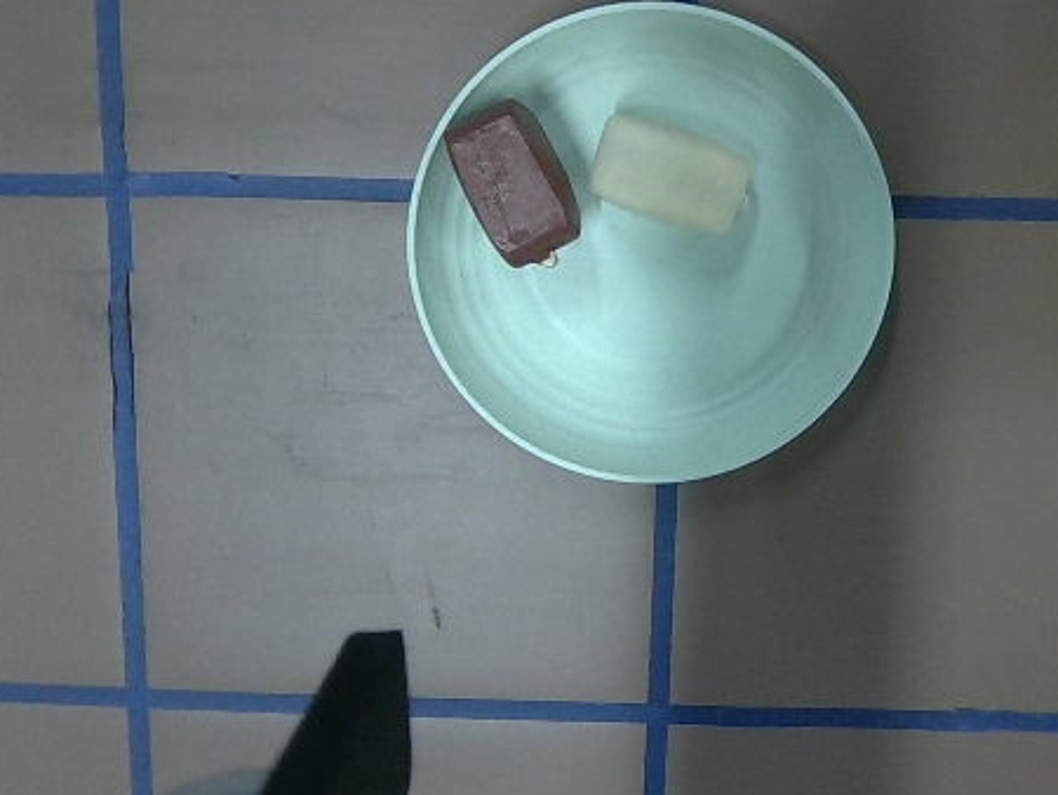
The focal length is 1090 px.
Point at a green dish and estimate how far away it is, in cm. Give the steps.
Pixel: (671, 353)
Edges: (407, 242), (892, 242)
Span in pixels = 892 - 407 = 485 px
True span ~ 19.9 cm
Distance from the camera = focal length * true span / span in pixels = 1090 * 19.9 / 485 = 44.7 cm
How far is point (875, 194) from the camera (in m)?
0.447
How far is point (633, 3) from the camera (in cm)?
43.3
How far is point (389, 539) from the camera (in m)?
0.492
